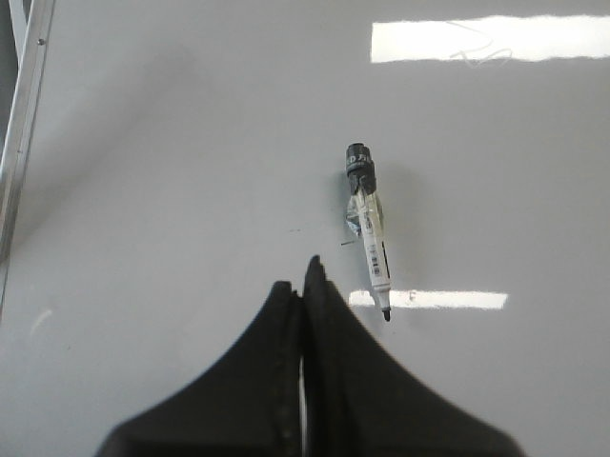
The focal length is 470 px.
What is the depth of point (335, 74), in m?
0.422
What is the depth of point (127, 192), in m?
0.397
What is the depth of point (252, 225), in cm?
38.8
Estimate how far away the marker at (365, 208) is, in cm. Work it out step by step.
Real span ≈ 13.2 cm
Edges: (355, 143), (381, 309)
Apparent span = √((381 - 355)² + (309 - 143)²) = 168 px
Distance from the camera = focal length × real span / apparent span = 470 × 13.2 / 168 = 36.9 cm
